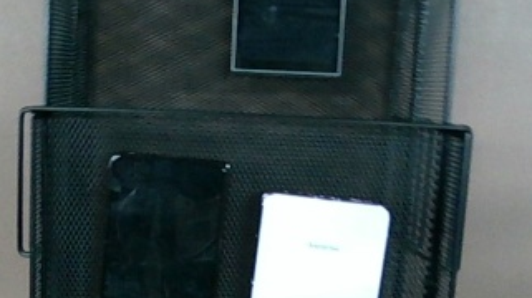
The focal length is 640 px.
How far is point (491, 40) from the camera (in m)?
0.499
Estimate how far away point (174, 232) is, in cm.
38.4
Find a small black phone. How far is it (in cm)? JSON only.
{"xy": [163, 199], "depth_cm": 38.2}
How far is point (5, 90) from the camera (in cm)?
51.1
